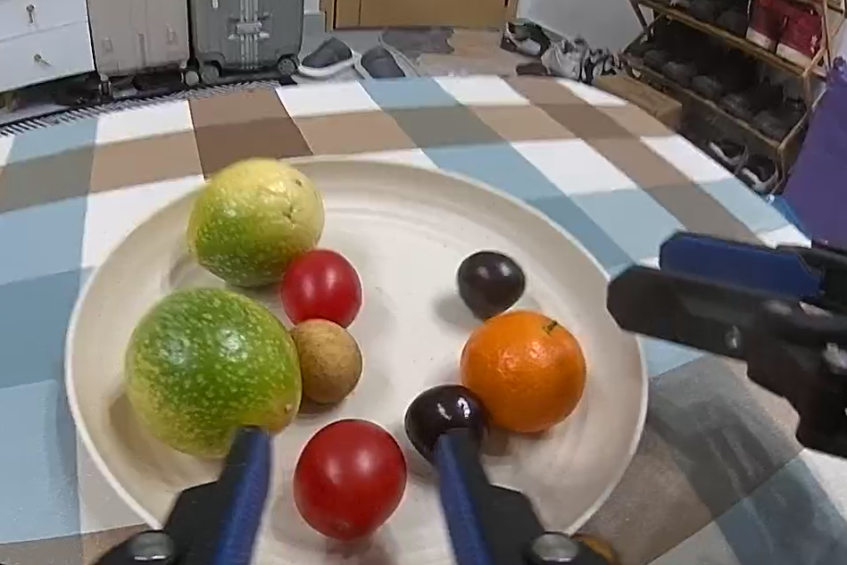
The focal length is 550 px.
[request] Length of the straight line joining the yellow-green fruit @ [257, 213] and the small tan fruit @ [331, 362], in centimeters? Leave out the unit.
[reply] 7.0
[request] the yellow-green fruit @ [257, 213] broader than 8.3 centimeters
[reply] No.
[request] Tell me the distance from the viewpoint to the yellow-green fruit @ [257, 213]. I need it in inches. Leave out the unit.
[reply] 8.5
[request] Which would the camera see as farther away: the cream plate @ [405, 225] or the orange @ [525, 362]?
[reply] cream plate
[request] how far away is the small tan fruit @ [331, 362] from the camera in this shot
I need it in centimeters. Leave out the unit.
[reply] 18.8
